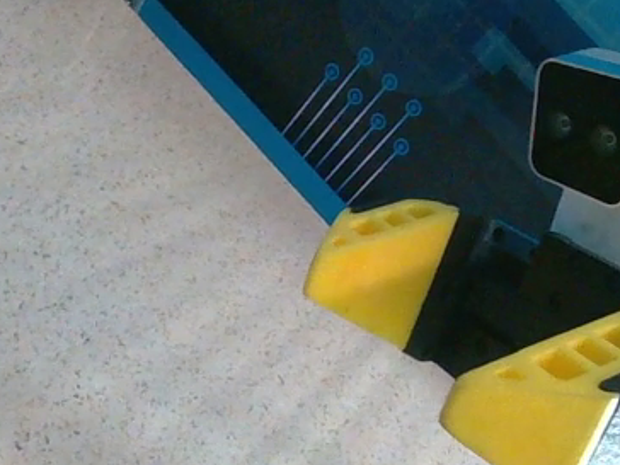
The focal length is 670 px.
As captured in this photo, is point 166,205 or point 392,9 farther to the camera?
point 392,9

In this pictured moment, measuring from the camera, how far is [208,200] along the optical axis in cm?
61.1

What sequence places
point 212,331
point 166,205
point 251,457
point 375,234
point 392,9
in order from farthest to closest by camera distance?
point 392,9
point 166,205
point 212,331
point 251,457
point 375,234

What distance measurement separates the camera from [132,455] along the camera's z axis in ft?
1.346

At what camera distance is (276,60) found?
2.470 feet

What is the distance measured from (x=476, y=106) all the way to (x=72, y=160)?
14.76 inches

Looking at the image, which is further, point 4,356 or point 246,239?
point 246,239

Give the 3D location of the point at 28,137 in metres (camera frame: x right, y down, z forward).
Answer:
(-0.217, -0.073, 0.535)

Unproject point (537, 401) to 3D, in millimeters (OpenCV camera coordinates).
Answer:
(53, 39, 150)

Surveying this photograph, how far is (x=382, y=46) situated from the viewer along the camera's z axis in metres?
0.686

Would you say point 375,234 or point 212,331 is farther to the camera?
point 212,331

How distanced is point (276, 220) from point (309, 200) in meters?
0.077

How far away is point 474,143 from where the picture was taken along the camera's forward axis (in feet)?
2.184

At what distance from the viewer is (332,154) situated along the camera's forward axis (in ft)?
2.459

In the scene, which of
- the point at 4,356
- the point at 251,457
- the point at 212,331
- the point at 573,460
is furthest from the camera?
the point at 212,331

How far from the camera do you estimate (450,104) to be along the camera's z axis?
66.7 cm

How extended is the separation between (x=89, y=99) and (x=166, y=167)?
0.089 meters

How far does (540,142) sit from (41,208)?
38.6cm

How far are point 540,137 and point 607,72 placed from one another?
0.031 metres

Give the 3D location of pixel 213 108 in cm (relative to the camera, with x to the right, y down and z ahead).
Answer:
(-9.9, -12.9, 71.1)

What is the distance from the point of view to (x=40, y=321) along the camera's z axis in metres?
0.436

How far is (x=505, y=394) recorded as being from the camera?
152 millimetres

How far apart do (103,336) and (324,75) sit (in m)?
0.394
